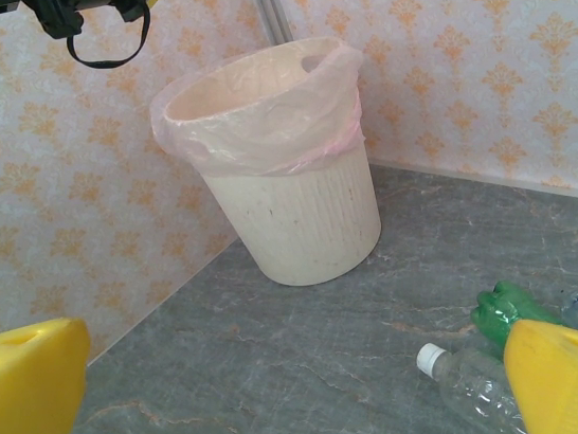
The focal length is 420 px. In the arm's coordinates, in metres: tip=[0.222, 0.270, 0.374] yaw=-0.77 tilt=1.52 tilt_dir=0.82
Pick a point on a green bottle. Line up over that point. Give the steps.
Green bottle: pixel (503, 310)
Going straight down, the gripper lands: below the picture
Error right in the picture ≈ 0.116 m
Error up in the picture ≈ 0.237 m
Picture right, in the arm's axes = (cos(yaw), sin(yaw)) = (cos(-0.77), sin(-0.77)) = (0.718, -0.696)
Picture up, in the arm's axes = (-sin(yaw), cos(yaw)) = (0.696, 0.718)
Move = error right * picture right + error up * picture up = 0.116 * (0.718, -0.696) + 0.237 * (0.696, 0.718) = (0.248, 0.089) m
Target = tip + move = (0.222, 0.270) + (0.248, 0.089) = (0.470, 0.359) m
Distance to move = sqrt(0.248^2 + 0.089^2) = 0.263 m
Lined up to begin with (within 0.02 m)? 0.263 >= 0.02, so no
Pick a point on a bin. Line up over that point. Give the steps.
Bin: pixel (293, 209)
Going straight down, the gripper lands: below the picture
Error right in the picture ≈ -0.077 m
Error up in the picture ≈ 0.388 m
Picture right, in the arm's axes = (cos(yaw), sin(yaw)) = (cos(-0.77), sin(-0.77)) = (0.718, -0.696)
Picture up, in the arm's axes = (-sin(yaw), cos(yaw)) = (0.696, 0.718)
Move = error right * picture right + error up * picture up = -0.077 * (0.718, -0.696) + 0.388 * (0.696, 0.718) = (0.215, 0.332) m
Target = tip + move = (0.222, 0.270) + (0.215, 0.332) = (0.437, 0.602) m
Distance to move = sqrt(0.215^2 + 0.332^2) = 0.396 m
Lined up to begin with (within 0.02 m)? 0.396 >= 0.02, so no
